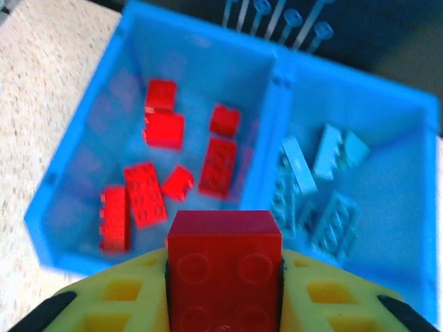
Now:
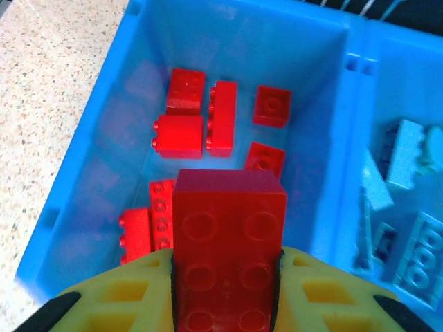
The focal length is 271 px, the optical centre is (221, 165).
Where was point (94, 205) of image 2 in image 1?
[82, 178]
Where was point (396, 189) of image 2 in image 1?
[320, 179]
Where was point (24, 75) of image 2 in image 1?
[19, 77]
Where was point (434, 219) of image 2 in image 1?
[346, 198]
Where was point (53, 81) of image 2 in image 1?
[45, 83]
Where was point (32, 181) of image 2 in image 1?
[23, 166]
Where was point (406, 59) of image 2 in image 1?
[318, 80]
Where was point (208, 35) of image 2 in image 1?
[176, 54]
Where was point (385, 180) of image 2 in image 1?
[312, 171]
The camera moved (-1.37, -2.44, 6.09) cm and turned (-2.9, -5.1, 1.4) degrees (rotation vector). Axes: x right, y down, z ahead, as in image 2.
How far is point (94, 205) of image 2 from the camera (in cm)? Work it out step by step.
In image 1: (82, 178)
Lens distortion: small
With the camera's turn undone = (82, 178) rotated by (2.9, 5.1, -1.4) degrees = (112, 167)
Shift in y = 167 - 205 = -38 px
Pixels from centre = 167 - 165 = 2 px
Depth = (focal length × move down - pixels from centre × move ahead) / shift = (271 × (-2.44) - 2 × 6.09) / (-38) = (-661.24 - 12.18) / (-38) = -673.42 / (-38) = 17.7 cm
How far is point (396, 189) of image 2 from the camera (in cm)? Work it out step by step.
In image 1: (320, 179)
Lens distortion: small
With the camera's turn undone = (320, 179) rotated by (2.9, 5.1, -1.4) degrees = (348, 163)
Shift in x = 348 - 396 = -48 px
Pixels from centre = 348 - 221 = 127 px
Depth = (focal length × move right - pixels from centre × move ahead) / shift = (271 × (-1.37) - 127 × 6.09) / (-48) = (-371.27 - 773.43) / (-48) = -1144.7 / (-48) = 23.8 cm
